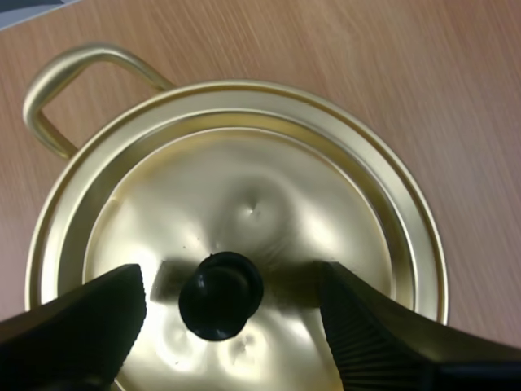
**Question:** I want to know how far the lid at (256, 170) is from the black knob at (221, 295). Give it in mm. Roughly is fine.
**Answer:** 55

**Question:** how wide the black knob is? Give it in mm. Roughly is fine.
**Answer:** 25

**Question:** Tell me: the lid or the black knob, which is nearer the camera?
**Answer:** black knob

